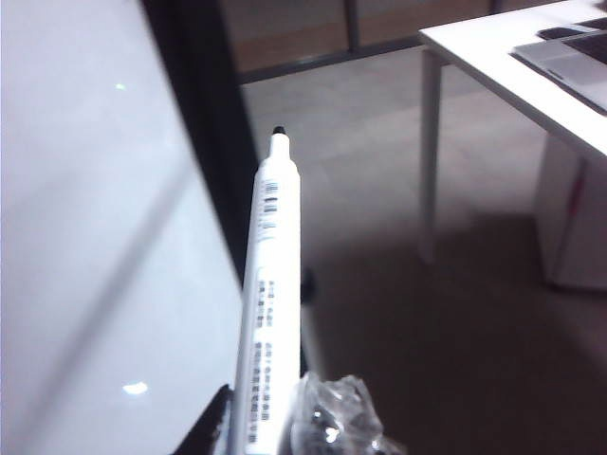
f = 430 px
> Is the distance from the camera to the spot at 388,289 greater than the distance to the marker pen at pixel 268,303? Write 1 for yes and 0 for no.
1
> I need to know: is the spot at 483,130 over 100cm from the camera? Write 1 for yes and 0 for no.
1
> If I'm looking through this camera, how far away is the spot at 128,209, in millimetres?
around 262mm
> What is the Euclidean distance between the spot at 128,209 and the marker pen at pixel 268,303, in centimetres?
around 18.9cm
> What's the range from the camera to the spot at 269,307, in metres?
around 0.104m
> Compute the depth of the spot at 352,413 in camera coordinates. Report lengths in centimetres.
around 9.1cm
